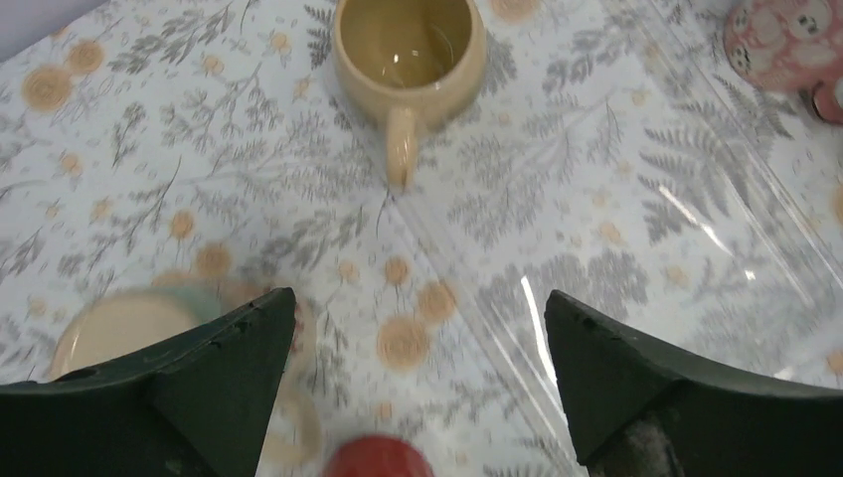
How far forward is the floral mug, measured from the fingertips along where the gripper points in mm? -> 214 millimetres
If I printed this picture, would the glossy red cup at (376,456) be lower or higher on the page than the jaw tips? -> lower
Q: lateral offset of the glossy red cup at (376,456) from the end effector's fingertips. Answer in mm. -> 29 millimetres left
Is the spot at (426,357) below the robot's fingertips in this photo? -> yes
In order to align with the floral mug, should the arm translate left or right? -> right
